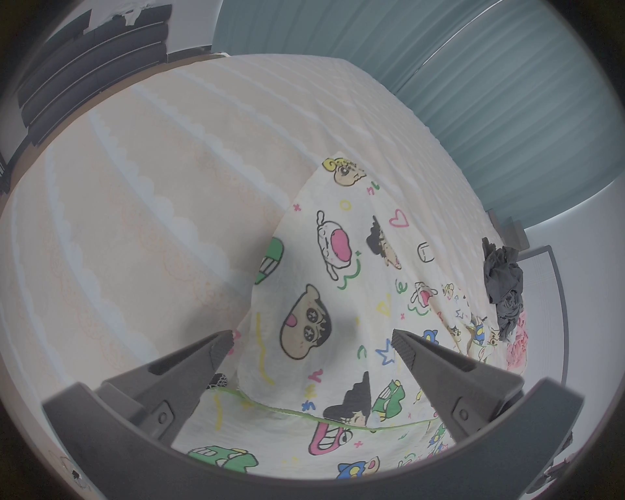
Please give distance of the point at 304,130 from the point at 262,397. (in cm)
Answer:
Looks like 27.5 cm.
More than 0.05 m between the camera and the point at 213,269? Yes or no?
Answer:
yes
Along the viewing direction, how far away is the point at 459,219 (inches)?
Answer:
Roughly 15.0 in.
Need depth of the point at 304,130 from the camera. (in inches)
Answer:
Roughly 7.7 in.
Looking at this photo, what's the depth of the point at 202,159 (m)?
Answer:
Roughly 0.123 m.
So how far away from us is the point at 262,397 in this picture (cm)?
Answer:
Somewhere near 8.2 cm.
